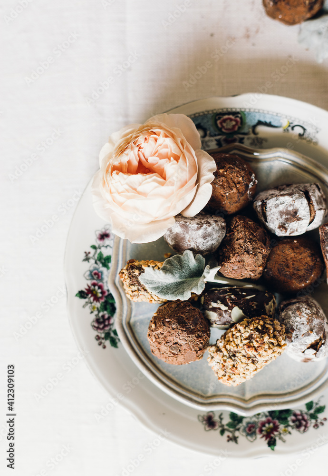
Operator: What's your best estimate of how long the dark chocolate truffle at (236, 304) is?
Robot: 4.5 cm
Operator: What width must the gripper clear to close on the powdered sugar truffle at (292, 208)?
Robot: 3.1 cm
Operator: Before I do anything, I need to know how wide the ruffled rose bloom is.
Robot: 7.6 cm
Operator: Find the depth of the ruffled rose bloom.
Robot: 22.6 cm
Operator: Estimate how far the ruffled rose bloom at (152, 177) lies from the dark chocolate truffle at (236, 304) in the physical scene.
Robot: 9.5 cm
